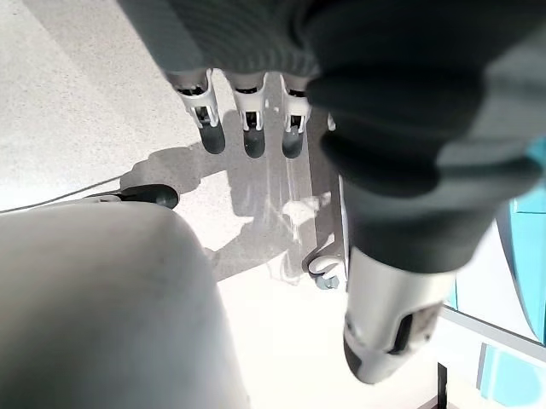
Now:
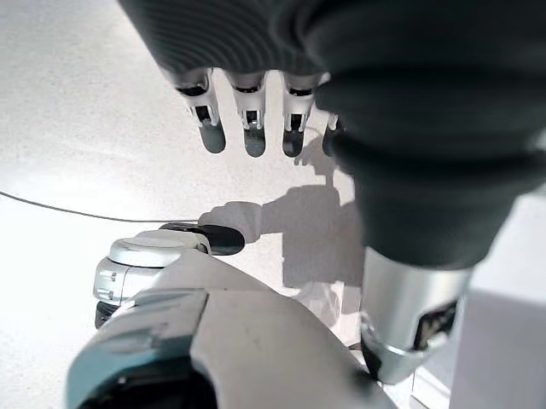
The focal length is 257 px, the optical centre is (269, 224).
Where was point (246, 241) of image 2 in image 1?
[180, 193]
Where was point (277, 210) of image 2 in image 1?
[200, 151]
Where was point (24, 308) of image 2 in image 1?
out of view
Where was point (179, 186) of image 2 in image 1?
[78, 157]
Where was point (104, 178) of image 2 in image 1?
out of view
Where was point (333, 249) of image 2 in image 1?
[271, 174]
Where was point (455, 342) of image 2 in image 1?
hidden
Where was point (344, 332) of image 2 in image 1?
[303, 247]
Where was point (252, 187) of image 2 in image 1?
[163, 135]
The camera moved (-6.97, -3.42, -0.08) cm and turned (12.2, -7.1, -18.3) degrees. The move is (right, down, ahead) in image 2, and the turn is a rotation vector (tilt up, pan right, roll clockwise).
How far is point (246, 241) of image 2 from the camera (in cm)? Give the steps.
In image 1: (180, 193)
Lens distortion: small
Corrected for the turn = (180, 193) rotated by (-12.2, 7.1, 18.3) degrees = (220, 227)
Parallax in x = 220 - 246 = -26 px
Pixels from centre = 220 - 269 = -49 px
Depth = (focal length * move right - pixels from centre * move ahead) / parallax = (257 * (-6.97) - (-49) * (-0.08)) / (-26) = (-1791.29 - 3.92) / (-26) = -1795.21 / (-26) = 69.0 cm
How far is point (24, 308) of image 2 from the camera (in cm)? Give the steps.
In image 1: out of view, so can't triangulate
Depth by eye ≈ 53.4 cm
